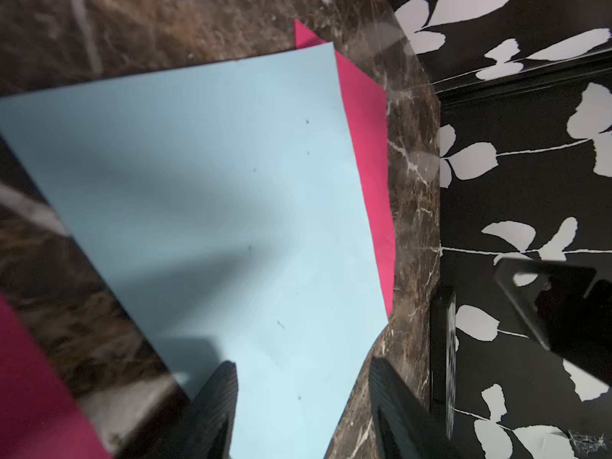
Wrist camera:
Depth to the spot at pixel <252, 178>, please. (Unit: inches) around 4 in
How far is the spot at pixel <379, 81> from where the picture was taken? (Unit: inches) around 9 in
Which one is more distant from the lens: the spot at pixel <475, 89> or the spot at pixel <233, 153>? the spot at pixel <475, 89>
what depth is the spot at pixel <274, 425> at
(Unit: inches) around 5 in
